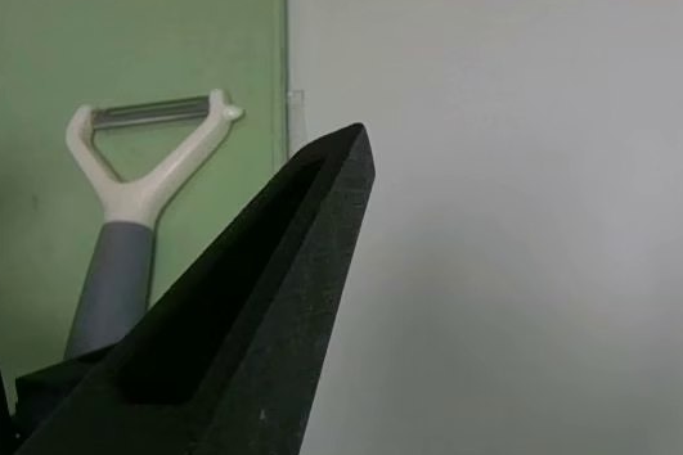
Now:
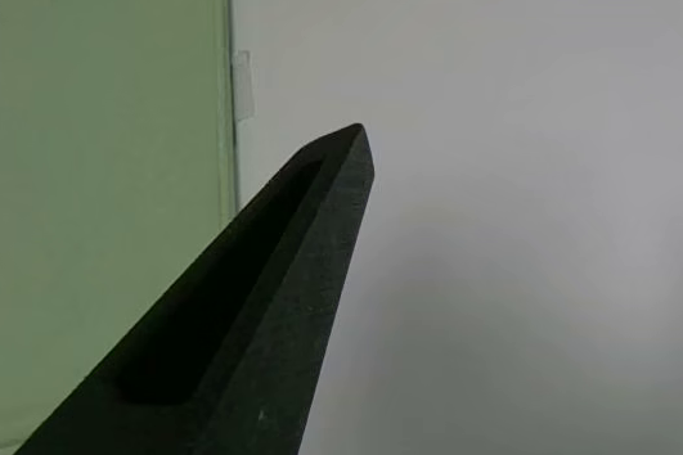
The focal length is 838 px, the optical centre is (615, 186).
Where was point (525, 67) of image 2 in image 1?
[574, 117]
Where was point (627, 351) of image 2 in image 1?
[667, 405]
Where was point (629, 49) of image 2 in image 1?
[676, 104]
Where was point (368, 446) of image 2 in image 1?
out of view
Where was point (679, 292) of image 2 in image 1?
out of view
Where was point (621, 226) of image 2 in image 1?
[665, 281]
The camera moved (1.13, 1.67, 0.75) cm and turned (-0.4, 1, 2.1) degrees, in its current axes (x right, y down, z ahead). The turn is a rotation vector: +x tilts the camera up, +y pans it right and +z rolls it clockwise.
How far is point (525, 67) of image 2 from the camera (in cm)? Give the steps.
Same point in image 1: (574, 117)
Lens distortion: small
Without the rotation = (574, 117) rotated by (0.4, -1, -2.1) degrees = (557, 113)
Disparity in y = 113 − 67 = 46 px
Pixels from centre = 113 − 186 = -73 px
Depth = (focal length × move down − pixels from centre × move ahead) / disparity = (838 × 1.67 − (-73) × 0.75) / 46 = (1399.46 − (-54.75)) / 46 = 1454.21 / 46 = 31.6 cm
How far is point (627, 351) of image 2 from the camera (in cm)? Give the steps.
Same point in image 1: (667, 405)
Lens distortion: small
Without the rotation = (667, 405) rotated by (0.4, -1, -2.1) degrees = (660, 397)
Disparity in y = 397 − 351 = 46 px
Pixels from centre = 397 − 186 = 211 px
Depth = (focal length × move down − pixels from centre × move ahead) / disparity = (838 × 1.67 − 211 × 0.75) / 46 = (1399.46 − 158.25) / 46 = 1241.21 / 46 = 27.0 cm
